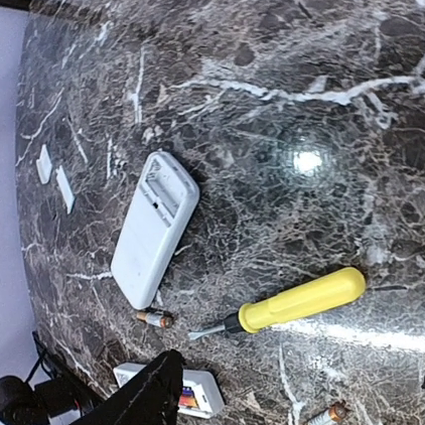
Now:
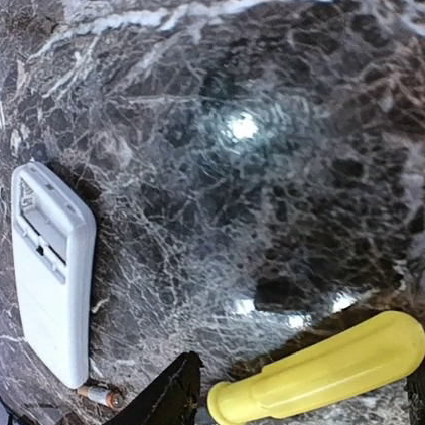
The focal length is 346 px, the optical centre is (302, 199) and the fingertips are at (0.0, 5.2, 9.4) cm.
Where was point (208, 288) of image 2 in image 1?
[258, 242]
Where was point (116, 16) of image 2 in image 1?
[236, 83]
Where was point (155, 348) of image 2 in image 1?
[213, 281]
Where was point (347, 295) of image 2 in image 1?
[330, 254]
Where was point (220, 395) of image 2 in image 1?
[248, 307]
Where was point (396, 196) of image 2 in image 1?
[360, 204]
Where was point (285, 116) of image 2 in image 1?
[316, 157]
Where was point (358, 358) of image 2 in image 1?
[328, 287]
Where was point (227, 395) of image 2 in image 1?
[252, 306]
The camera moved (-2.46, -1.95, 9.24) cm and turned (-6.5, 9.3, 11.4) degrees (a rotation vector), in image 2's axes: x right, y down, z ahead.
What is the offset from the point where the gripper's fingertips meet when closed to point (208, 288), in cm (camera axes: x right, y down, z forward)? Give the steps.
Same point in image 1: (258, 242)
Lens distortion: small
Without the rotation = (258, 242) rotated by (6.5, -9.3, -11.4) degrees = (206, 217)
Disparity in y = 217 − 288 = -71 px
Pixels from centre = 217 − 199 = 18 px
Depth = (focal length × move down − pixels from centre × move ahead) / disparity = (346 × (-1.95) − 18 × 9.24) / (-71) = (-674.7 − 166.32) / (-71) = -841.02 / (-71) = 11.8 cm
Right of the camera ≈ -3.4 cm
Down from the camera ≈ 3.2 cm
Offset = (right, down, depth) − fingertips = (-3.4, 3.2, 11.8) − (0.0, 5.2, 9.4) = (-3.4, -2.0, 2.4) cm
If I closed now, would that point be between the fingertips? no
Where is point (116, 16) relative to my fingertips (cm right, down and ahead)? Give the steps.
Same point in image 1: (236, 83)
Lens distortion: too large to triangulate
Depth by eye ≈ 9.8 cm
Right of the camera ≈ -6.6 cm
Down from the camera ≈ -6.5 cm
Offset = (right, down, depth) − fingertips = (-6.6, -6.5, 9.8) − (0.0, 5.2, 9.4) = (-6.6, -11.7, 0.4) cm
If I closed now, would that point be between the fingertips? no
